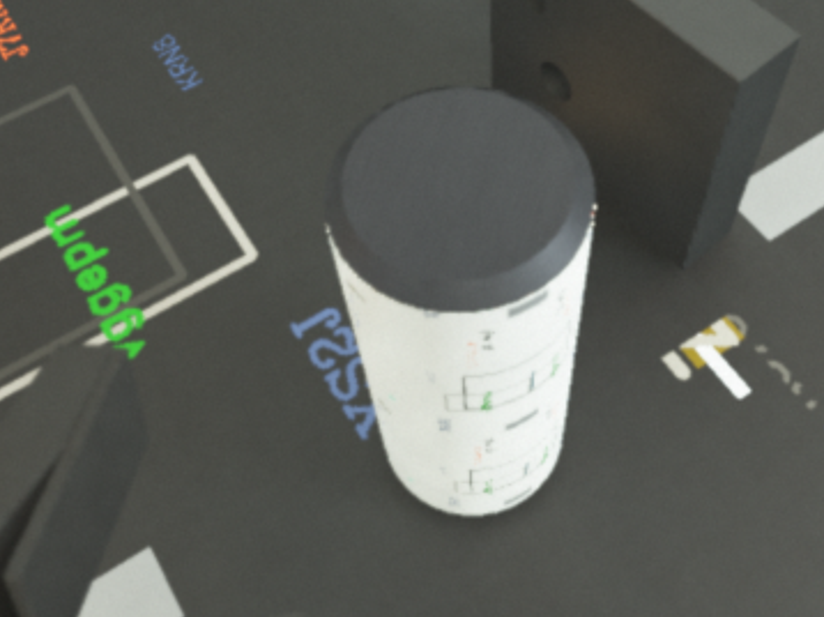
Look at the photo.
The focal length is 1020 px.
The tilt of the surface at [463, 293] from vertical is 46°.
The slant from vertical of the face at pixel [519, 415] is 0°.
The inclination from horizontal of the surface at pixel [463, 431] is 90°.
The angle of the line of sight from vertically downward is 28°.
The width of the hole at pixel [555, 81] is 1.5 centimeters.
